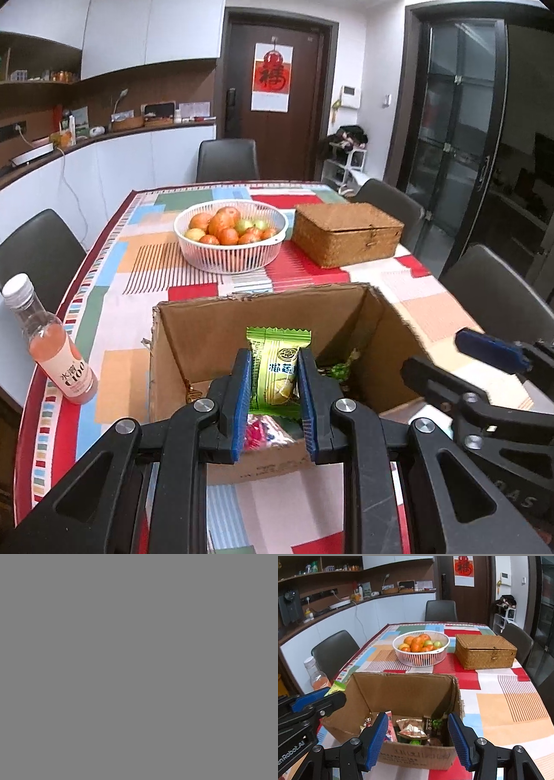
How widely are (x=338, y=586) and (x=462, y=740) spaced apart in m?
2.22

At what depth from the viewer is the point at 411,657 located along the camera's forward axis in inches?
20.86

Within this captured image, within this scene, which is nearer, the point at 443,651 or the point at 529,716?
the point at 529,716

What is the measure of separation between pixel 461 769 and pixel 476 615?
8.077 feet

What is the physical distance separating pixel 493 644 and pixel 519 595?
1743mm

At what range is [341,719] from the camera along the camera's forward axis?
0.782 ft

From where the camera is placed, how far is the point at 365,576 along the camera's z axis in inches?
72.55

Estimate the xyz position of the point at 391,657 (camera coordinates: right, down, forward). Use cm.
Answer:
(-11.7, -5.0, 65.2)

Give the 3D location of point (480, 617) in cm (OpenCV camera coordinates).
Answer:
(116.0, -92.9, 215.9)

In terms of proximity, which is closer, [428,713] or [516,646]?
[428,713]

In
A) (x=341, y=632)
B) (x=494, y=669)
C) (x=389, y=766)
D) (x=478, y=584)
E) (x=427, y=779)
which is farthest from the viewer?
(x=478, y=584)

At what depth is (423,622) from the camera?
1.13m

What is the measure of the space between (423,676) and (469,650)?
0.28 metres

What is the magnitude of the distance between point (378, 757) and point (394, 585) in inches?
90.09

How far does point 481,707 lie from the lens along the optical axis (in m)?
0.36

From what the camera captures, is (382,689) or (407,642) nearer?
(382,689)

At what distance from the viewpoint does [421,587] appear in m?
1.85

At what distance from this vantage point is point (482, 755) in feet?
0.20

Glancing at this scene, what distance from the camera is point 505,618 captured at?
1.61 meters

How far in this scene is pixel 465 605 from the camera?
2.10 m

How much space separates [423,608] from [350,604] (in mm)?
993

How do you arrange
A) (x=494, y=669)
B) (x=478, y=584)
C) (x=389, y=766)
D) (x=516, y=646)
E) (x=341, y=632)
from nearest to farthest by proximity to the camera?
(x=389, y=766), (x=494, y=669), (x=516, y=646), (x=341, y=632), (x=478, y=584)

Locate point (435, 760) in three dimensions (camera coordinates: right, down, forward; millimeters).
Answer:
(29, 142, 174)
